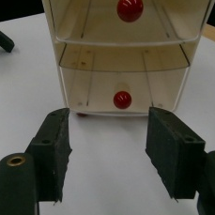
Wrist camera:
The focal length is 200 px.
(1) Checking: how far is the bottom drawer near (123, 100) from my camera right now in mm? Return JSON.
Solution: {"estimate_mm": 213}
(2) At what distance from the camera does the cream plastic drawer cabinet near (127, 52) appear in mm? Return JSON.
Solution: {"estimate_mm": 186}
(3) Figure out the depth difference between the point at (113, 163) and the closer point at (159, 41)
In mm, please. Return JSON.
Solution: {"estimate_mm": 30}
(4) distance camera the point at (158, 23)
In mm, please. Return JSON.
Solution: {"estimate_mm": 168}
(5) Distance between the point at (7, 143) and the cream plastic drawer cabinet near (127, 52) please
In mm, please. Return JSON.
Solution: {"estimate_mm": 164}
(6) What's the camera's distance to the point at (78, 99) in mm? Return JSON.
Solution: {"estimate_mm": 221}
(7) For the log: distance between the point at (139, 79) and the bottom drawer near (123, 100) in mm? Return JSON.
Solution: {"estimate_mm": 27}
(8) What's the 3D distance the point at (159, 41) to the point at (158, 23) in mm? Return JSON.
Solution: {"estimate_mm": 16}
